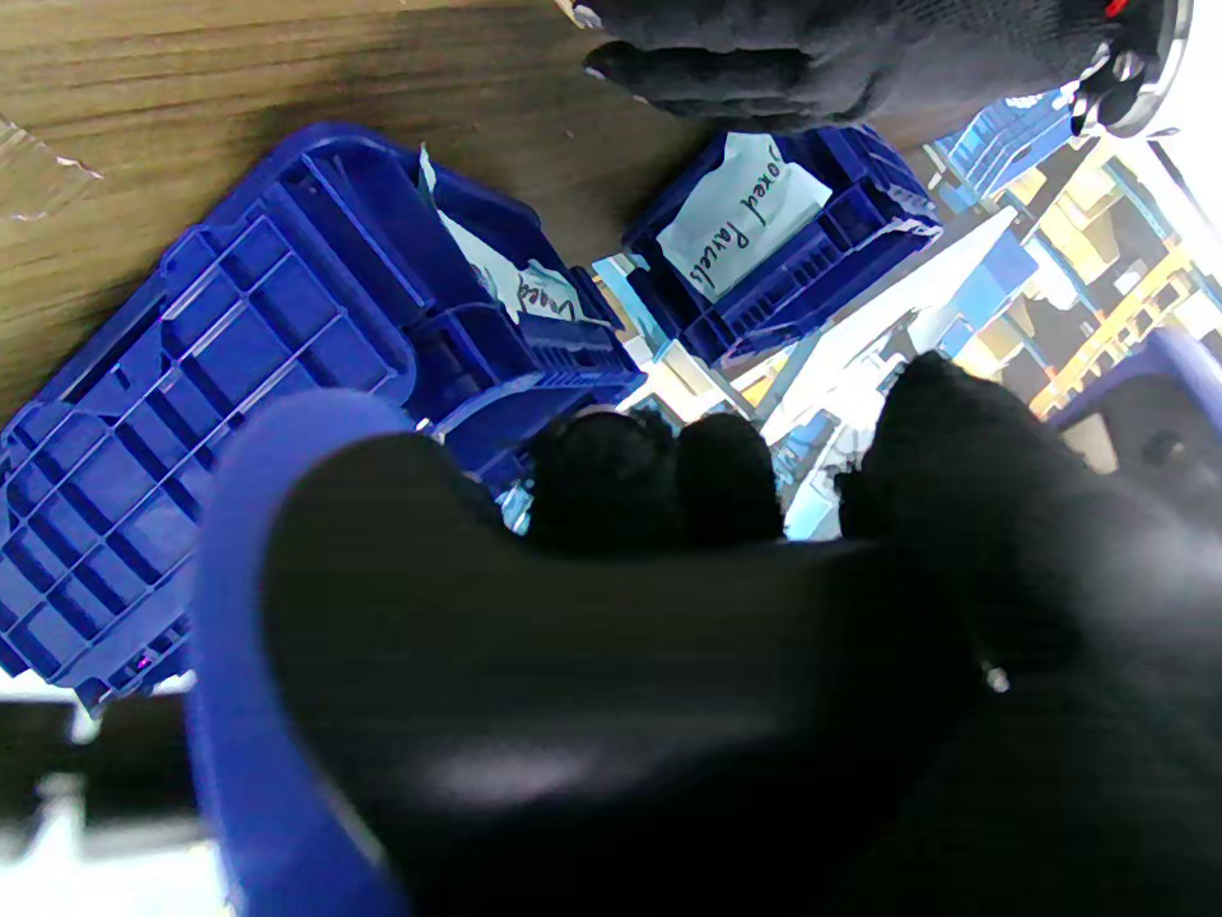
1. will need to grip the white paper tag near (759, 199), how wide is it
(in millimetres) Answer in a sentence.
The estimated width of the white paper tag near (759, 199) is 80 millimetres.
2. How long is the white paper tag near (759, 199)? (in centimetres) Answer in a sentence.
End to end, the white paper tag near (759, 199) spans about 12.2 centimetres.
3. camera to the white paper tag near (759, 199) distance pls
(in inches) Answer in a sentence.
Relative to the camera, the white paper tag near (759, 199) sits at a depth of 20.9 inches.
